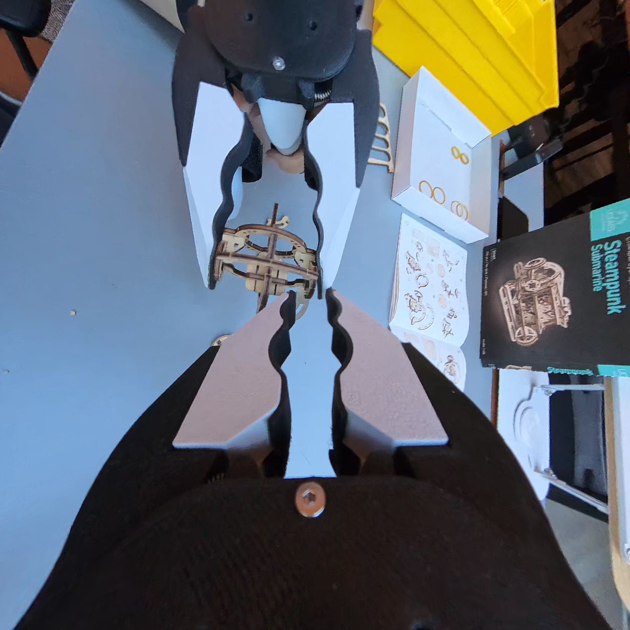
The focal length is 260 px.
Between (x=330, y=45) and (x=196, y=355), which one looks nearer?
(x=330, y=45)

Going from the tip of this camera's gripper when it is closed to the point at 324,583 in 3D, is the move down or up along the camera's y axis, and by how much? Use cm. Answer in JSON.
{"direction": "down", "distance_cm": 5.4}

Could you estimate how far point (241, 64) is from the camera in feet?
0.413

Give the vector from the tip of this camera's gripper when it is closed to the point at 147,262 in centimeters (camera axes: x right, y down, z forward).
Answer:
(-12.9, -2.8, 5.3)

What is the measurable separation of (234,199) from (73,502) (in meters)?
0.224

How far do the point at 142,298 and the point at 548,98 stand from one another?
1.967ft

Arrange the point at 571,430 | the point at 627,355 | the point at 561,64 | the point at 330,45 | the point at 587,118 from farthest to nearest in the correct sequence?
the point at 561,64, the point at 587,118, the point at 571,430, the point at 627,355, the point at 330,45

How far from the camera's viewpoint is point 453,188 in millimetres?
417

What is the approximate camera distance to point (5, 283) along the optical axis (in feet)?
0.546

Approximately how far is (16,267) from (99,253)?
0.044 metres

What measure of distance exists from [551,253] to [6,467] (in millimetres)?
563

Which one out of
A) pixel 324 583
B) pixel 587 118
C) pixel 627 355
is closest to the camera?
pixel 324 583

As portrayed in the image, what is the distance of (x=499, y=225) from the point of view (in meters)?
0.481

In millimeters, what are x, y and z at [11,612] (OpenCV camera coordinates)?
(-176, 173, 154)

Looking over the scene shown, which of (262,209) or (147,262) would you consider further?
(262,209)

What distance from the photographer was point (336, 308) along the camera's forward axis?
0.117 meters

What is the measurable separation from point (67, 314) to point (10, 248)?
51 millimetres

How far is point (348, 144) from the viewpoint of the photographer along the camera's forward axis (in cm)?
13.7

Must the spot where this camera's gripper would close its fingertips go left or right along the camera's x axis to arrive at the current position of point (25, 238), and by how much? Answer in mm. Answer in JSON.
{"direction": "left", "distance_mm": 188}

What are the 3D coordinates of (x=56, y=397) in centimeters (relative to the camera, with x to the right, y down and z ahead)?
(-16.9, 5.4, 17.3)

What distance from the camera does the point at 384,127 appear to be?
1.159 ft

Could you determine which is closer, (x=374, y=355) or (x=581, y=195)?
(x=374, y=355)

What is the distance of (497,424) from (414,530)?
46.6cm

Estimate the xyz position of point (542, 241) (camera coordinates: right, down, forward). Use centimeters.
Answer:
(31.4, -10.1, 36.4)

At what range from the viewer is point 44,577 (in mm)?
162

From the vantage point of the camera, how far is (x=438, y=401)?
7.4 cm

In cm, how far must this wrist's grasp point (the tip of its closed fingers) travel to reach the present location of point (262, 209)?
14.6
